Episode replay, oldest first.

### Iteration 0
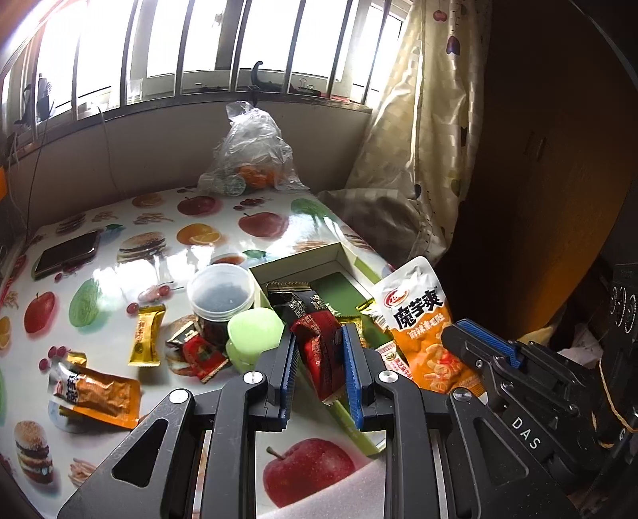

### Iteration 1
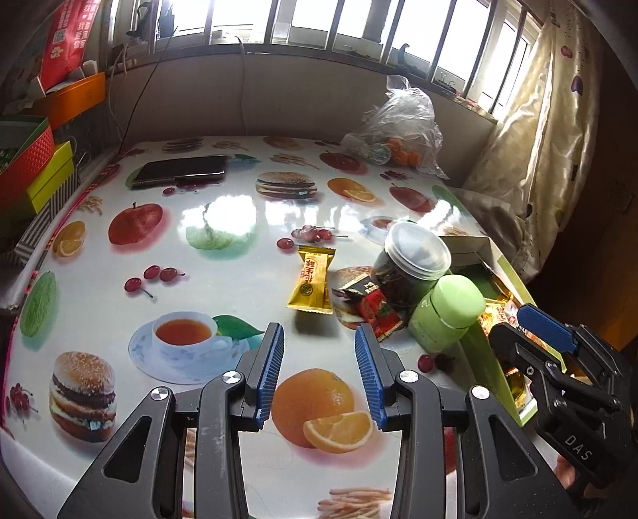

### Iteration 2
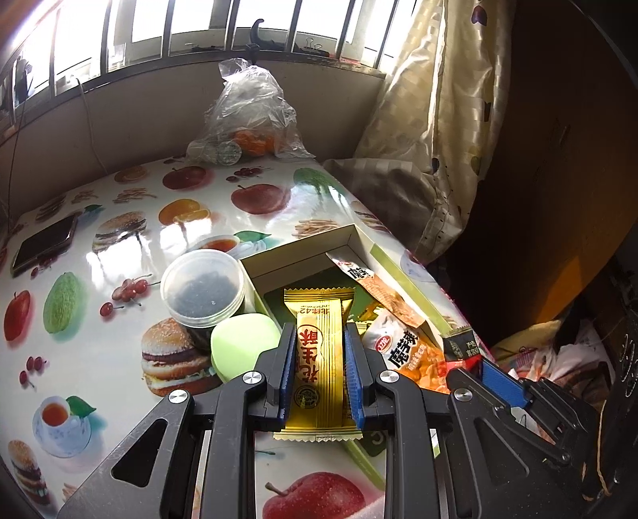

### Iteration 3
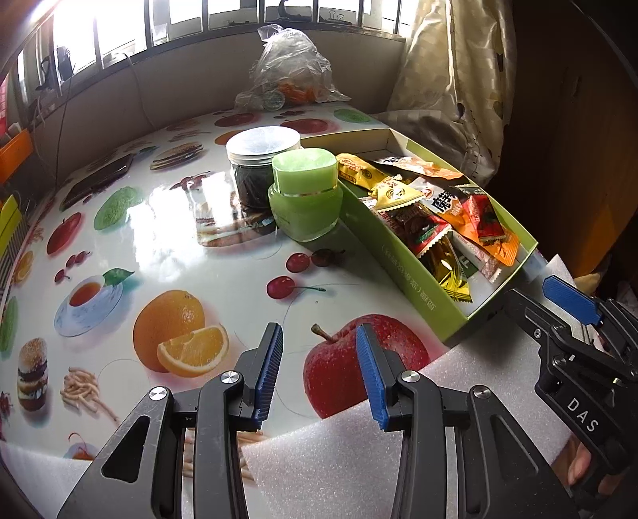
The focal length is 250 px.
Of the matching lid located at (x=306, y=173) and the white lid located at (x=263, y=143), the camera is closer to the matching lid.
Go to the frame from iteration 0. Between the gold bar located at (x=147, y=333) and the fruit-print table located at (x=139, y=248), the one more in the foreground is the gold bar.
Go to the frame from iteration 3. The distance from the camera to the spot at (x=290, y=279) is 18.0 cm.
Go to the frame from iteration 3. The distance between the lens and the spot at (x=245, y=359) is 8.8 cm.
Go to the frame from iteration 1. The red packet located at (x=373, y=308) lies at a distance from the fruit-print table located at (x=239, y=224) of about 18.0 cm.
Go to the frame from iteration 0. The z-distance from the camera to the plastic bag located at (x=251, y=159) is 45.5 cm.
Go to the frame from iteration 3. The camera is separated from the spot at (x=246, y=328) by 15.6 cm.
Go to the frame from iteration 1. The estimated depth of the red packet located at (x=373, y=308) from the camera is 22.0 cm.
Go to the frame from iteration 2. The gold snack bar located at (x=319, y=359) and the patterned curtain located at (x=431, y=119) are 62.2 cm apart.
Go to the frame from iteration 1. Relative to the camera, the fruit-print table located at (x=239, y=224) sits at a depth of 28.1 cm.
